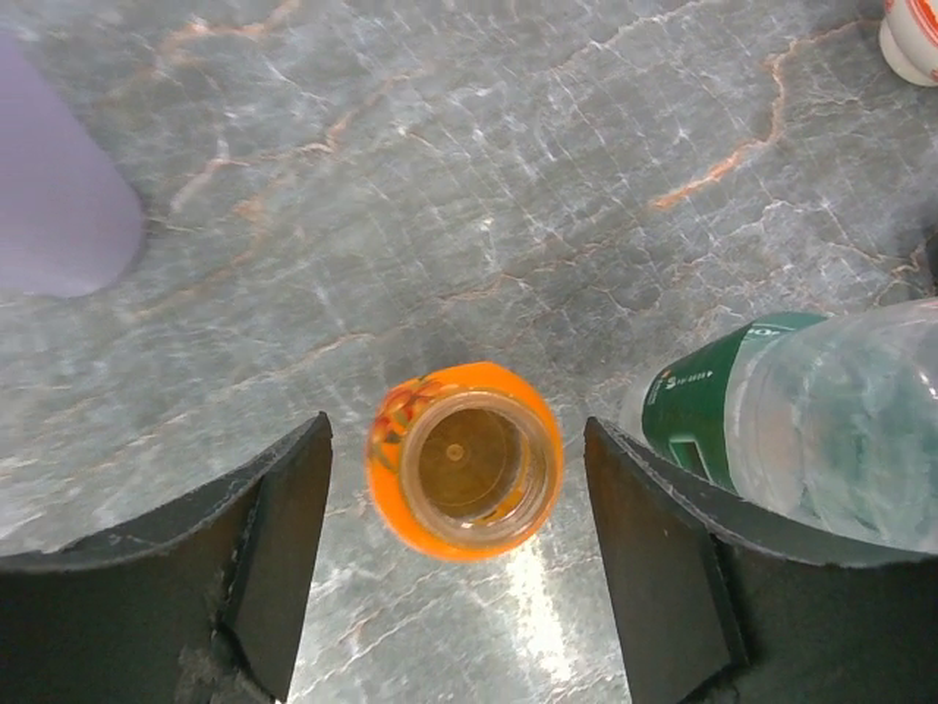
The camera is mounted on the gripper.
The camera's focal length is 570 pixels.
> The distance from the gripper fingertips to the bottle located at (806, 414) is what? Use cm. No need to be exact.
about 8 cm
